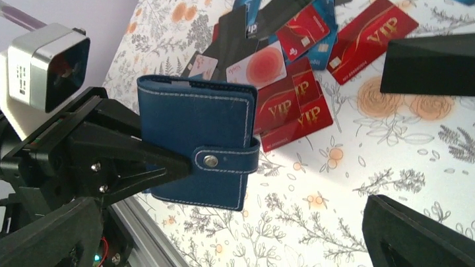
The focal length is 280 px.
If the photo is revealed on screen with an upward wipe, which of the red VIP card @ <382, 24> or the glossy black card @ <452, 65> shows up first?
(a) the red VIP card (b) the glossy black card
(b)
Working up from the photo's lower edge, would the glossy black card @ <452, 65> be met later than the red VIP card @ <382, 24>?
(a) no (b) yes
(a)
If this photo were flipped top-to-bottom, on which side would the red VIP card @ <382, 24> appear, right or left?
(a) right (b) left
(a)
